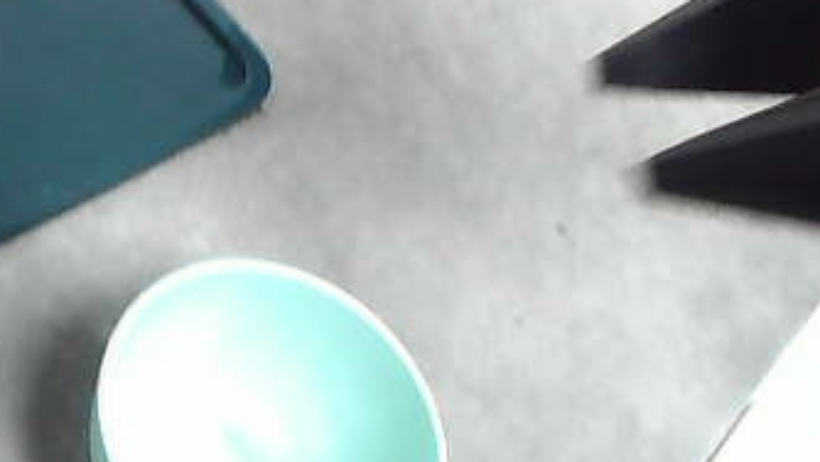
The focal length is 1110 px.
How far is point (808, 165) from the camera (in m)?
0.243
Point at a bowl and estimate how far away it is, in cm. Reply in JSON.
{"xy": [268, 438], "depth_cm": 41.2}
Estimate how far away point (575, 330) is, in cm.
52.7
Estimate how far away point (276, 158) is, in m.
0.485
